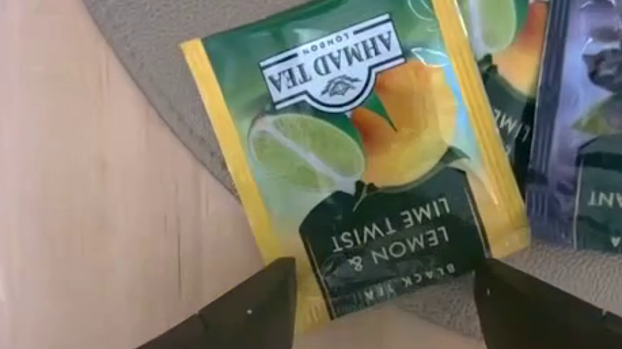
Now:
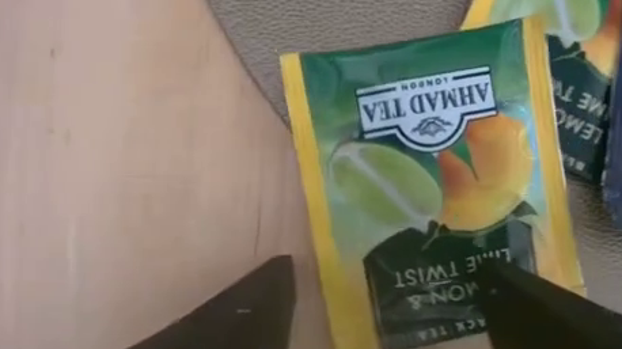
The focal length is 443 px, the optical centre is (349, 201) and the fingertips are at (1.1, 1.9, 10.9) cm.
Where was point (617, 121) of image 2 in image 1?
[542, 125]
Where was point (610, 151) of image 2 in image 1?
[533, 155]
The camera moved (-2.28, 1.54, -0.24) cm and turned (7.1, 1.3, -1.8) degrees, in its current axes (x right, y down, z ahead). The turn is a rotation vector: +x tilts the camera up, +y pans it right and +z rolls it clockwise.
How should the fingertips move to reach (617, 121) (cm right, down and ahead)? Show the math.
Same point in image 1: (542, 125)
Lens distortion: small
Without the rotation = (542, 125) rotated by (-7.1, -1.3, 1.8) degrees = (529, 187)
Parallax in x = 529 − 617 = -88 px
Pixels from centre = 529 − 349 = 180 px
Depth = (focal length × move right − pixels from centre × move ahead) / parallax = (443 × (-2.28) − 180 × (-0.24)) / (-88) = (-1010.04 − (-43.2)) / (-88) = -966.84 / (-88) = 11.0 cm
Right of the camera = (x − centre x) × depth / focal length = (617 − 349) × 11.0 / 443 = 6.7 cm
Down from the camera = (y − centre y) × depth / focal length = (121 − 201) × 11.0 / 443 = -2.0 cm
From the fingertips = (right, down, depth) − fingertips = (6.7, -2.0, 11.0) − (1.1, 1.9, 10.9) = (5.6, -3.9, 0.1) cm
Between the fingers? no
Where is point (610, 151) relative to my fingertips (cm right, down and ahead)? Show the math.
Same point in image 1: (533, 155)
Lens distortion: small
Without the rotation = (533, 155) rotated by (-7.1, -1.3, 1.8) degrees = (521, 216)
Parallax in x = 521 − 610 = -89 px
Pixels from centre = 521 − 349 = 172 px
Depth = (focal length × move right − pixels from centre × move ahead) / parallax = (443 × (-2.28) − 172 × (-0.24)) / (-89) = (-1010.04 − (-41.28)) / (-89) = -968.76 / (-89) = 10.9 cm
Right of the camera = (x − centre x) × depth / focal length = (610 − 349) × 10.9 / 443 = 6.4 cm
Down from the camera = (y − centre y) × depth / focal length = (151 − 201) × 10.9 / 443 = -1.2 cm
From the fingertips = (right, down, depth) − fingertips = (6.4, -1.2, 10.9) − (1.1, 1.9, 10.9) = (5.3, -3.1, 0.0) cm
Between the fingers? no
